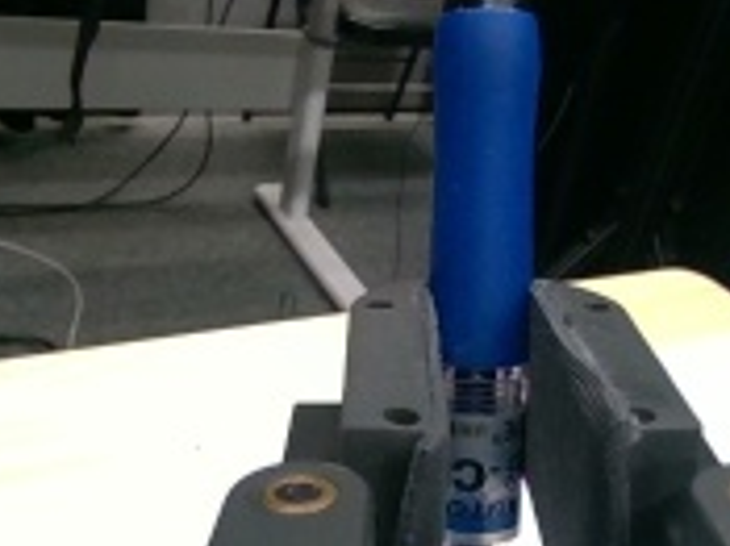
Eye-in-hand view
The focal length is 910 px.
### What distance is the pen at column 485, row 168 from the camera at?
Estimated at 0.11 metres.

### Can you tell how far the point at column 185, row 435 is from the camera?
Estimated at 0.37 metres.

### Quick one: the point at column 260, row 177 nearer the lens than the point at column 565, row 235?
No

### I'm trying to figure out if the point at column 707, row 110 or the point at column 239, row 156 is closer to the camera. Which?
It looks like the point at column 707, row 110 is nearer.

### How much further from the camera does the point at column 390, row 127 appear to be than the point at column 702, row 102?
Depth difference is 1.29 metres.

### What is the direct line distance between the pen at column 485, row 168 and the point at column 390, row 127?
I get 2.36 metres.

